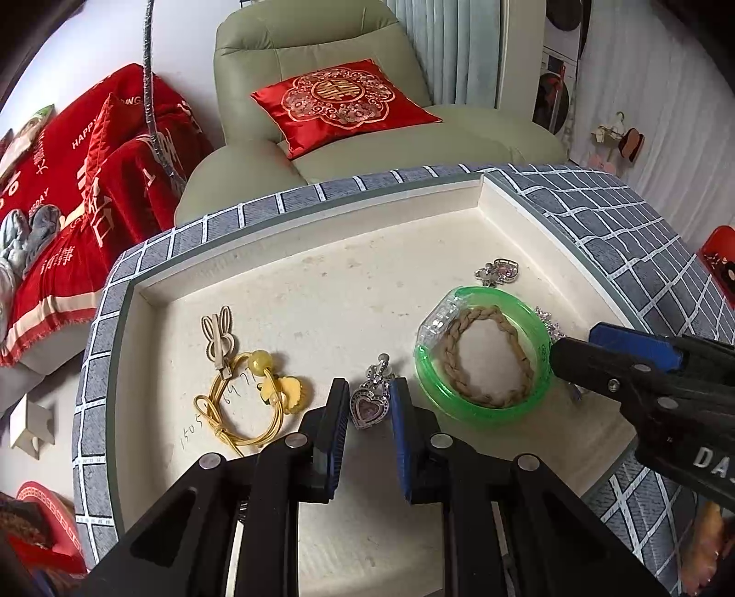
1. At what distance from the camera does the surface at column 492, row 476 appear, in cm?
It's roughly 6.6 centimetres from the lens.
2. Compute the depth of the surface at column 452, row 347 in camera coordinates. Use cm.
Roughly 13.9 centimetres from the viewpoint.
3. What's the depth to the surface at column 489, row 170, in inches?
Roughly 10.4 inches from the viewpoint.
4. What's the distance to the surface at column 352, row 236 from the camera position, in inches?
7.9 inches or so.
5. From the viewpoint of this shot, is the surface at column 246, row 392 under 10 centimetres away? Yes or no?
No
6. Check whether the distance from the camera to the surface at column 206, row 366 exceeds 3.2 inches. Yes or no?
Yes
